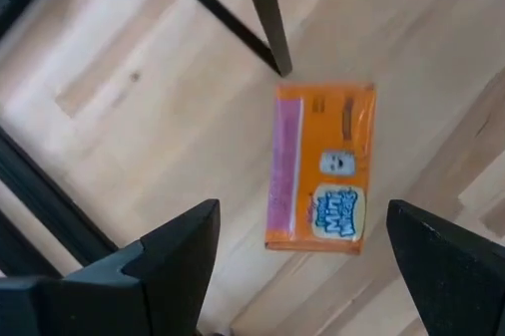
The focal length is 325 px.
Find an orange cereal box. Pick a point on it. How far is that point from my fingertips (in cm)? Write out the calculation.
Where the fingertips would meet: pixel (308, 215), depth ~ 11.0 cm
Orange cereal box: pixel (321, 167), depth ~ 12.9 cm
Forward = object depth - fingertip depth = 12.9 - 11.0 = 1.9 cm
Right of the fingertips ~ 0.7 cm
Down from the fingertips ~ -1.6 cm
Distance = sqrt(forward**2 + right**2 + down**2) = sqrt(1.9**2 + 0.7**2 + (-1.6)**2) = 2.6 cm
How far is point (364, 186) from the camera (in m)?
0.128
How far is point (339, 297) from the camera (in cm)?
25.3
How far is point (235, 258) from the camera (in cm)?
26.1
